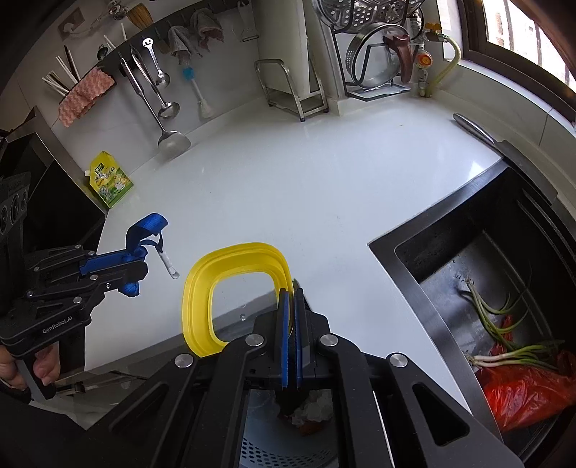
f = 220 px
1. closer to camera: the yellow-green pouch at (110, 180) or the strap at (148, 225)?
the strap
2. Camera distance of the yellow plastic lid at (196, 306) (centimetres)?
approx. 13.1 centimetres
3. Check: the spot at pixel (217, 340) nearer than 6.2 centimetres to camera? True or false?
false
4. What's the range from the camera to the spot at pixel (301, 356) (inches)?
approx. 2.9 inches
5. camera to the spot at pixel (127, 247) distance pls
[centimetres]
approx. 14.8 centimetres
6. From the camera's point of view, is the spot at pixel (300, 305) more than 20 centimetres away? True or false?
false
